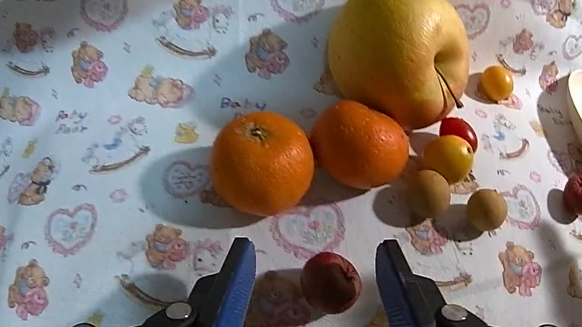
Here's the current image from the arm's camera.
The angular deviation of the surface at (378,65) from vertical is 20°.
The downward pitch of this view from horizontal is 51°.
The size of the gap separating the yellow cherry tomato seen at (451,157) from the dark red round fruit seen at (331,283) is 72 millimetres.
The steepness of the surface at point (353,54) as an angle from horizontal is 76°.
